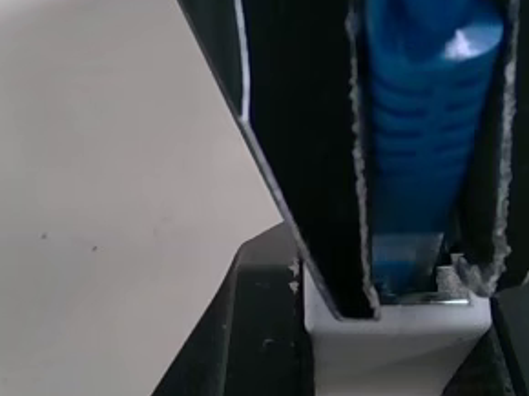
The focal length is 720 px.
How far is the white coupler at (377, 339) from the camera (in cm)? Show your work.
Actual span ≈ 1.7 cm
Edge pixels: (312, 339), (478, 339)
Span in pixels = 478 - 312 = 166 px
Depth = focal length · actual span / span in pixels = 720 · 1.7 / 166 = 7.4 cm
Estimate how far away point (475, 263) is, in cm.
6.4
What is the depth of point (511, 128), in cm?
5.4
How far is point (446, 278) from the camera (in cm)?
7.0
